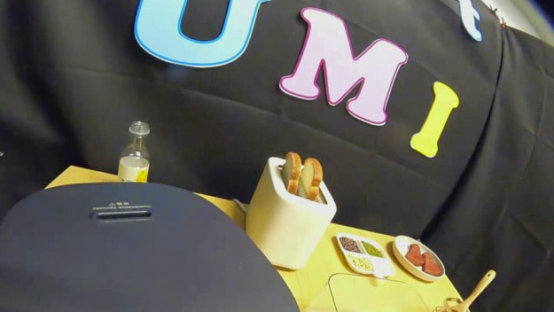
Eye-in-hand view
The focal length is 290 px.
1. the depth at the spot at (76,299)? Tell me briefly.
Estimated at 0.107 m.
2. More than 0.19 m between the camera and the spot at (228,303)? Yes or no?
no
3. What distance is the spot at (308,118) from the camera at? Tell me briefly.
Maybe 0.749 m.
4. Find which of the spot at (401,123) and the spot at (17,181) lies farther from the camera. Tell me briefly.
The spot at (401,123).
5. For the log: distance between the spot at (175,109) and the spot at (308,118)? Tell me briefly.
0.336 m or so.
